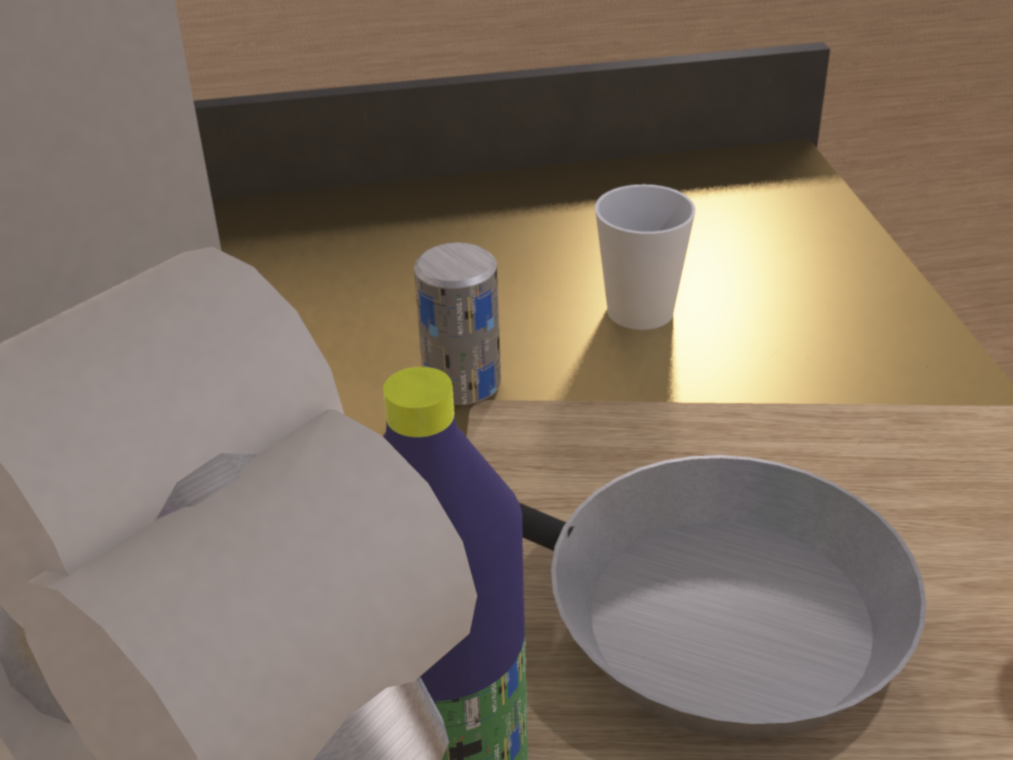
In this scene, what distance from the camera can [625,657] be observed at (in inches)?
32.08

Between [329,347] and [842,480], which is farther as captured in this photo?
[329,347]

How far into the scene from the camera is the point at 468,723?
616 millimetres

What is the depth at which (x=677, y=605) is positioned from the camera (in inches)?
33.49

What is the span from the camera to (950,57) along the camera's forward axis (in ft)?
12.201

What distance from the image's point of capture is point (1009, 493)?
0.938 m

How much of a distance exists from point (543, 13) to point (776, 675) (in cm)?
357.0

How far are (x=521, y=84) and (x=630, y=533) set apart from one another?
606 millimetres

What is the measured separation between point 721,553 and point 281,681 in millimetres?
564

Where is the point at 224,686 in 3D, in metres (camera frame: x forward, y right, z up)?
(0.360, -0.081, -0.088)

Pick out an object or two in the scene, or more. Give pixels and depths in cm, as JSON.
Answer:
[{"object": "can", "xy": [460, 318], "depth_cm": 98.5}]

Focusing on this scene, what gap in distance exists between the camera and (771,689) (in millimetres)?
791

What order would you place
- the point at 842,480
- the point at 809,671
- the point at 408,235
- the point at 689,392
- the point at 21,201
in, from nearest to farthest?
the point at 21,201 < the point at 809,671 < the point at 842,480 < the point at 689,392 < the point at 408,235

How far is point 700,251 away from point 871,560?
457mm

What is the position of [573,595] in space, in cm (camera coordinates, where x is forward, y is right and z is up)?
(83.1, 4.5, -14.3)

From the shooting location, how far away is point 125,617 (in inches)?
14.08

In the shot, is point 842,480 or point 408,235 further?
point 408,235

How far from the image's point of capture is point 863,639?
0.822m
